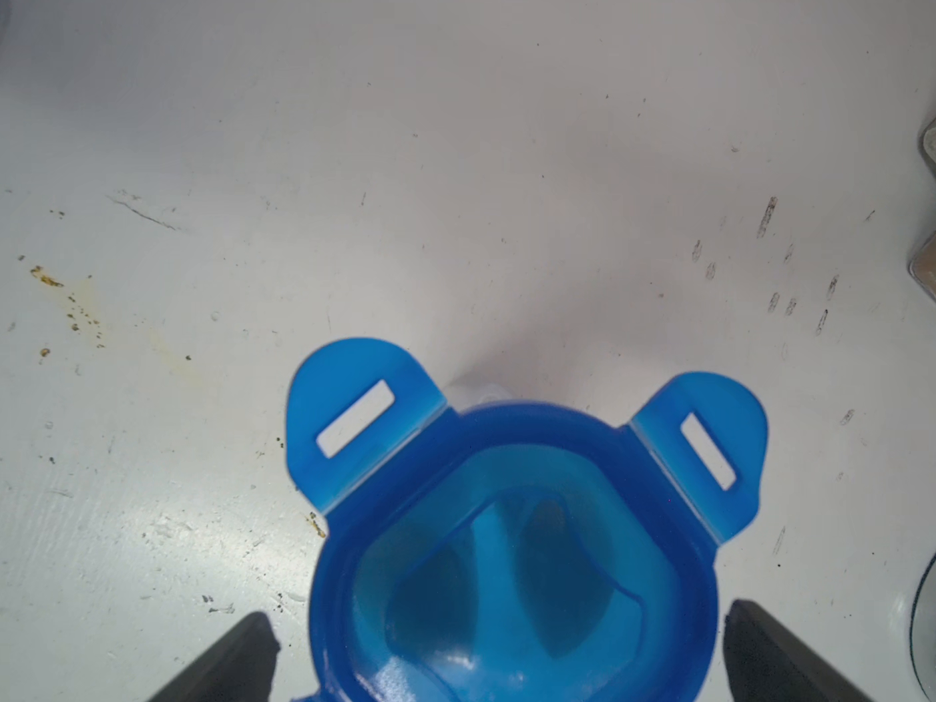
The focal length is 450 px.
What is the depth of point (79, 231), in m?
0.214
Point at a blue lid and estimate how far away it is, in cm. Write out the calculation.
Pixel: (515, 600)
Edge pixels: (323, 549), (716, 549)
Span in the image = 716 - 323 = 393 px
True span ≈ 8.7 cm
Distance from the camera = focal length * true span / span in the image = 450 * 8.7 / 393 = 10.0 cm
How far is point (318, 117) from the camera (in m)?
0.220
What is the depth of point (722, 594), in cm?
26.0
